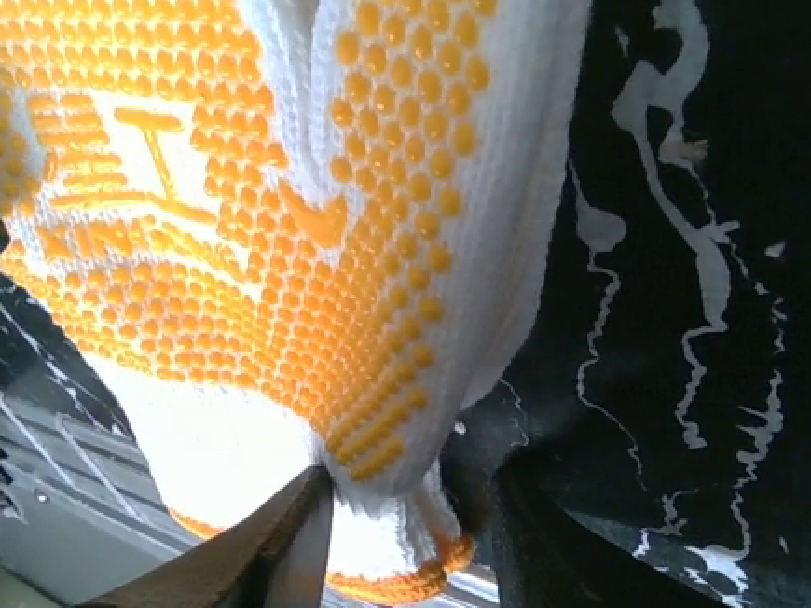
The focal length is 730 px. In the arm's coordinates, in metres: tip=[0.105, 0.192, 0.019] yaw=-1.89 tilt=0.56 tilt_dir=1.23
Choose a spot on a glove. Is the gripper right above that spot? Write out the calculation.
Glove: pixel (263, 153)
Where the gripper would land: (412, 482)
Gap right in the picture ≈ -0.020 m
Gap up in the picture ≈ 0.071 m
Picture right, in the arm's axes = (cos(yaw), sin(yaw)) = (cos(-1.89), sin(-1.89)) = (-0.314, -0.949)
Picture up, in the arm's axes = (-sin(yaw), cos(yaw)) = (0.949, -0.314)
Move = gap right × picture right + gap up × picture up = -0.020 × (-0.314, -0.949) + 0.071 × (0.949, -0.314) = (0.074, -0.003) m
Target = tip + move = (0.105, 0.192) + (0.074, -0.003) = (0.179, 0.189) m
Length of the move = √(0.074² + (-0.003)²) = 0.074 m
Lined up (within 0.02 m)? 0.074 ≥ 0.02, so no
